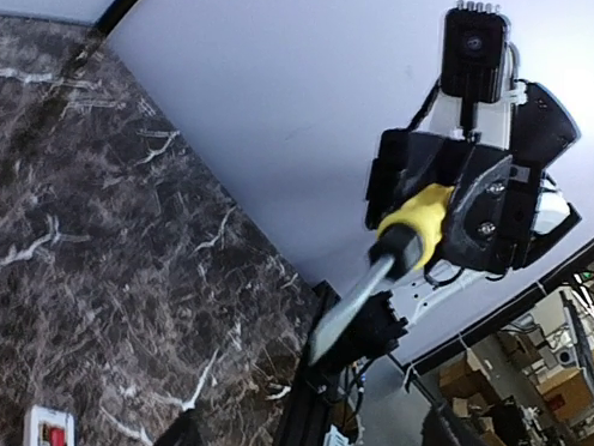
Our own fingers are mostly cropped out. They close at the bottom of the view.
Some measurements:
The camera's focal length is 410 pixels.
To line the gripper up with the reddish battery at (58,434), it should move 0.182 metres to the left and 0.154 metres down.
Ignoring sideways offset, the reddish battery at (58,434) is ahead of the fingertips along the gripper's pointing direction by 0.079 metres.
